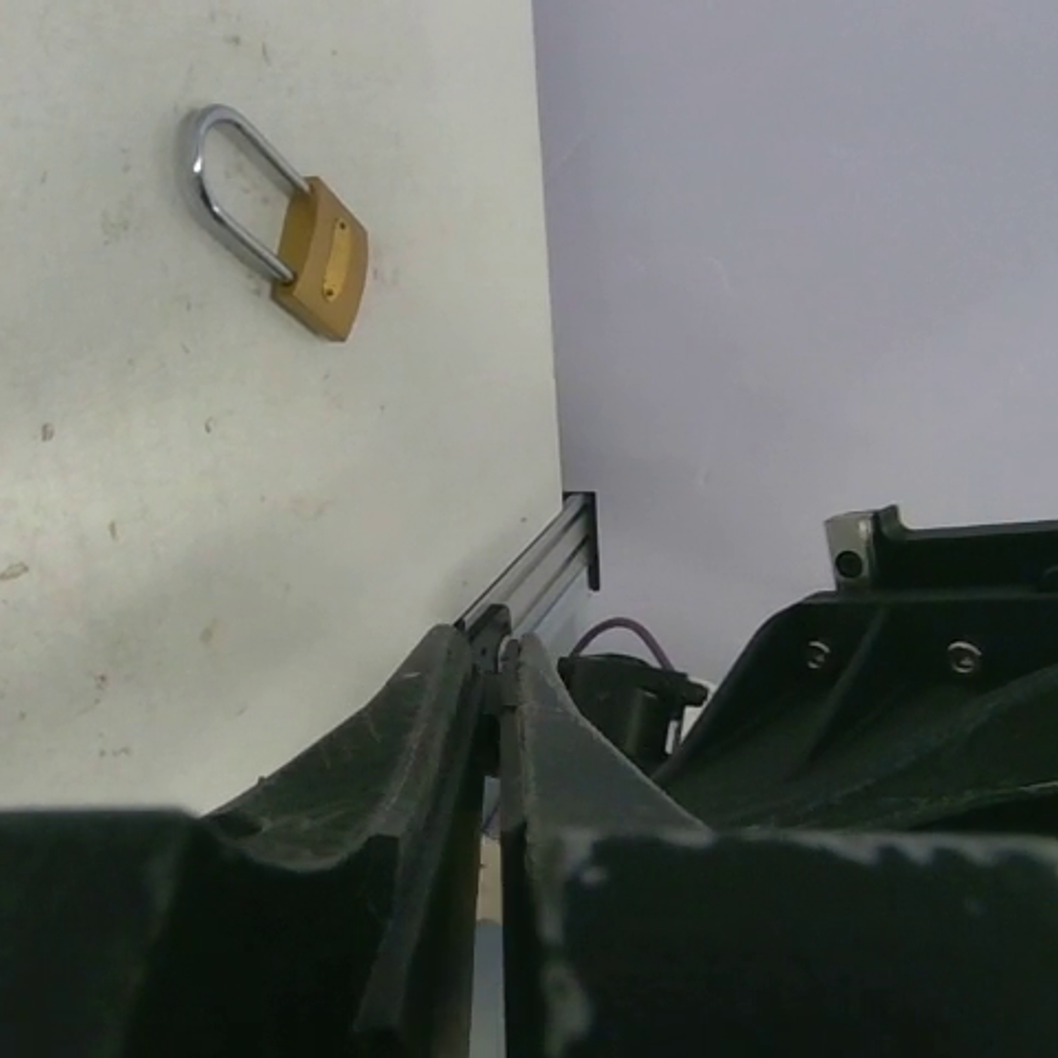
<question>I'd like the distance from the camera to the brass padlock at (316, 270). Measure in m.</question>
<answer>Roughly 0.406 m from the viewpoint.</answer>
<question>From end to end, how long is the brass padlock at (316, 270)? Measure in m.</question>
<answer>close to 0.108 m</answer>
